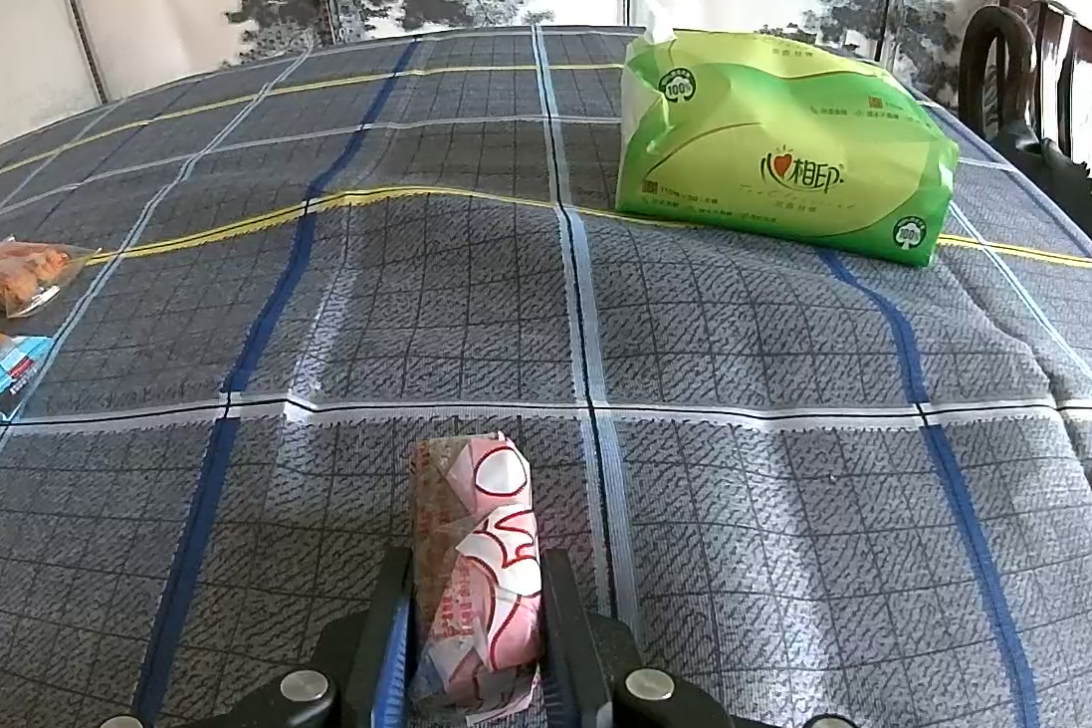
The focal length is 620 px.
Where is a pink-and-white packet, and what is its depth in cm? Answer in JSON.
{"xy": [474, 527], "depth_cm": 10.6}
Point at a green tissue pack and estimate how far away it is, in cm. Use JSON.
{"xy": [772, 135], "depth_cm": 18.5}
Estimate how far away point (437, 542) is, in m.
0.107
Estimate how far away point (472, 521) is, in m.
0.107
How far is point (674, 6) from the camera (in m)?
0.844
